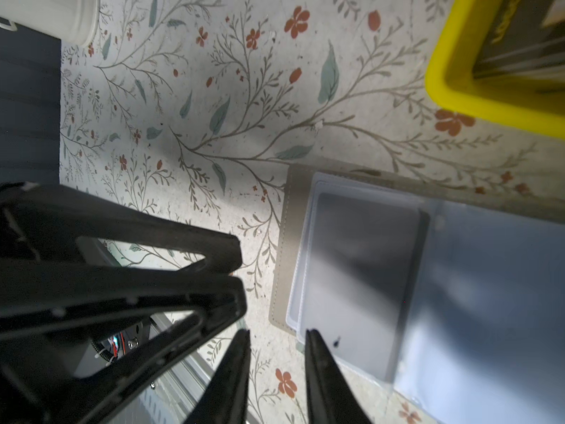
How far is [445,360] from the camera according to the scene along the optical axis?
0.360ft

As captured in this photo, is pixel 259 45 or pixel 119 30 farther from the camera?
pixel 119 30

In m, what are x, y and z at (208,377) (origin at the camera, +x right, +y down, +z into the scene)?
(-0.071, 0.148, 0.229)

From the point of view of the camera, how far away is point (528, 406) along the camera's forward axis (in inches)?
3.84

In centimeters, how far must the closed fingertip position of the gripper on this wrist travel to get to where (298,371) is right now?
9.3

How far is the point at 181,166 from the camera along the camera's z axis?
0.732 feet

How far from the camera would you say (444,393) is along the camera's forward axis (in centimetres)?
11.2

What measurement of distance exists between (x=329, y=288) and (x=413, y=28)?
5.10 inches

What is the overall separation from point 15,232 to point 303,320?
13.7 cm

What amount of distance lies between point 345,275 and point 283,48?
137 millimetres

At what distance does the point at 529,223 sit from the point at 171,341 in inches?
5.28

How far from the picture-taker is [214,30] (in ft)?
0.60

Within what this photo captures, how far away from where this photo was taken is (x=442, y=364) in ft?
0.36

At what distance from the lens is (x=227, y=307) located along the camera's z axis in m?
0.08

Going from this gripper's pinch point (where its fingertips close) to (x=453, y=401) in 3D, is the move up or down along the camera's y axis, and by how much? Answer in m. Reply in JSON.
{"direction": "down", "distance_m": 0.032}

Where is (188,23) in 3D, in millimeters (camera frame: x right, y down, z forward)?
(-81, -152, 200)

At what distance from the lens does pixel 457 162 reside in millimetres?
109

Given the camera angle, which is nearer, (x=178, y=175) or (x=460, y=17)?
(x=460, y=17)

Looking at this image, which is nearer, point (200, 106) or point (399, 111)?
point (399, 111)

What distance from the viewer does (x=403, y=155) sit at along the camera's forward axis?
12.0 cm

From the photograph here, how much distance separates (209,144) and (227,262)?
12.9cm

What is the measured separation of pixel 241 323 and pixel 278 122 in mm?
150

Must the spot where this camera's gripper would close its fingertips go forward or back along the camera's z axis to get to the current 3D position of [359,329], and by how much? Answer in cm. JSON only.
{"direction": "forward", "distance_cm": 3.2}

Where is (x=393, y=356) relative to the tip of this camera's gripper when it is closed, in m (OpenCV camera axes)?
(0.058, 0.018, 0.025)

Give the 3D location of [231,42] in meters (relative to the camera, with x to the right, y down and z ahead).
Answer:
(-0.039, -0.120, 0.176)

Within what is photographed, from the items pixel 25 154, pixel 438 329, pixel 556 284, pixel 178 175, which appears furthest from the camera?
pixel 25 154

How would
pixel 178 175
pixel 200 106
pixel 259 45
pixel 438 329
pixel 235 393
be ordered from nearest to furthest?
pixel 235 393
pixel 438 329
pixel 259 45
pixel 200 106
pixel 178 175
